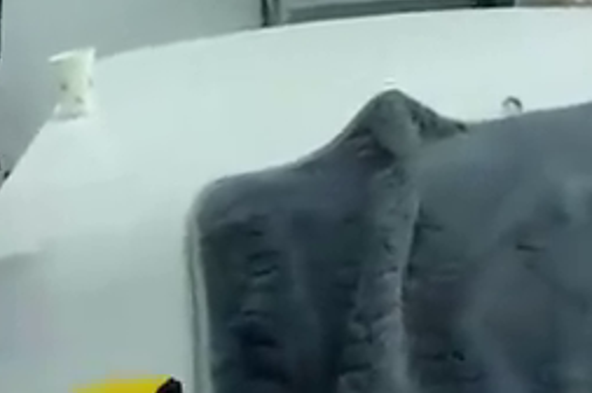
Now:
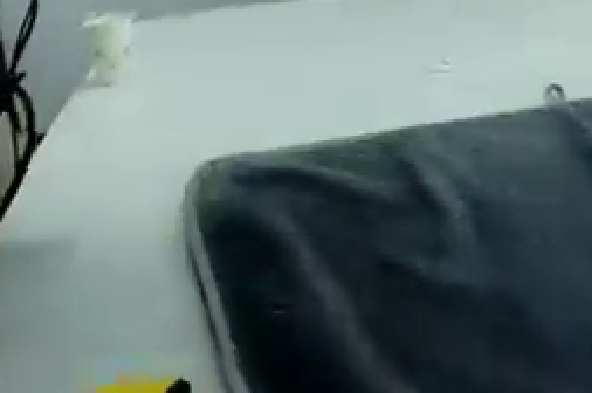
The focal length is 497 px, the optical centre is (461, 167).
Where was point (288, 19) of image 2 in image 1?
[252, 49]
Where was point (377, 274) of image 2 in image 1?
[326, 281]
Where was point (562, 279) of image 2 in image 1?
[499, 278]
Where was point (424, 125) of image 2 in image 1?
hidden
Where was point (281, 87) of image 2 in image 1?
[244, 115]
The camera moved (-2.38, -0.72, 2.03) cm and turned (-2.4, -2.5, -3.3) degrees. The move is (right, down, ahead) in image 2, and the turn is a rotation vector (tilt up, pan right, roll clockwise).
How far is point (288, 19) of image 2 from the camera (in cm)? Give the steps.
Match in image 1: (252, 49)
Lens distortion: too large to triangulate
Depth ~ 84.0 cm
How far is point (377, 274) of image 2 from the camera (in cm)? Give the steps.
Match in image 1: (326, 281)
Lens distortion: too large to triangulate
Depth ~ 24.7 cm
